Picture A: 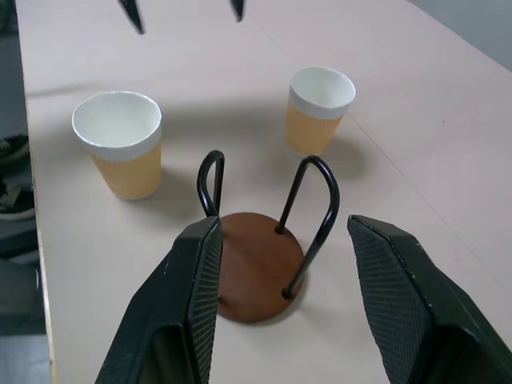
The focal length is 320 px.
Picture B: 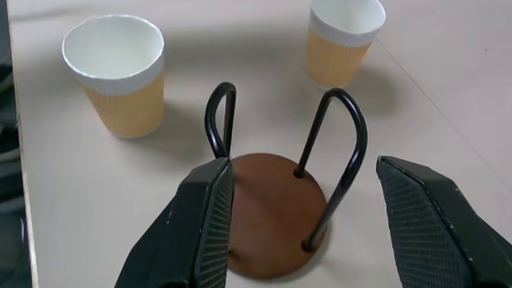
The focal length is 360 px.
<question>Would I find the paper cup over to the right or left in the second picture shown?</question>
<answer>left</answer>
